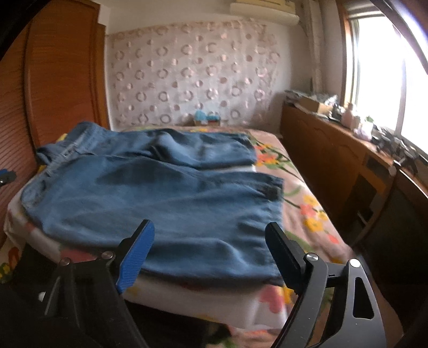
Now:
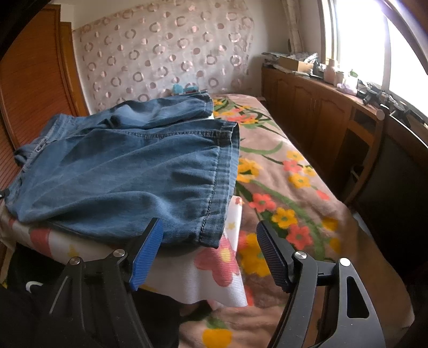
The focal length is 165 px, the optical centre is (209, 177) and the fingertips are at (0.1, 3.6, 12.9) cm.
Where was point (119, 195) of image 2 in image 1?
[193, 240]
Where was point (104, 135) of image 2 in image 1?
[156, 168]
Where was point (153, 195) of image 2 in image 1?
[226, 243]
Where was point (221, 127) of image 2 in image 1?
[270, 182]
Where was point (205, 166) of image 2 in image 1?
[263, 219]
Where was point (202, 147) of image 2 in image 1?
[256, 199]
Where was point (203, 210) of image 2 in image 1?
[270, 258]
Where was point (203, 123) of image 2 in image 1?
[254, 175]
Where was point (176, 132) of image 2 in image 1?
[232, 181]
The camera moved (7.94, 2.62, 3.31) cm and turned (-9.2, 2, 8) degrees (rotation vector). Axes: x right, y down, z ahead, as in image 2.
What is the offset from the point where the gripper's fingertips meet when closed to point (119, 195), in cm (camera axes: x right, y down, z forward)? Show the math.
In image 1: (193, 240)
Lens distortion: too large to triangulate
Depth by eye ≈ 15.6 cm
Right of the camera ≈ -9.6 cm
Down from the camera ≈ 1.9 cm
Offset = (right, down, depth) - fingertips = (-9.6, 1.9, 15.6) - (0.1, 3.6, 12.9) = (-9.7, -1.7, 2.7) cm
Between the fingers? no
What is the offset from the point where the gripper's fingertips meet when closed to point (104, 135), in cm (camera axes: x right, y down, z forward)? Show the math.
In image 1: (156, 168)
Lens distortion: too large to triangulate
Depth by eye ≈ 25.1 cm
Right of the camera ≈ -19.2 cm
Down from the camera ≈ -7.6 cm
Offset = (right, down, depth) - fingertips = (-19.2, -7.6, 25.1) - (0.1, 3.6, 12.9) = (-19.3, -11.2, 12.2) cm
Between the fingers? no
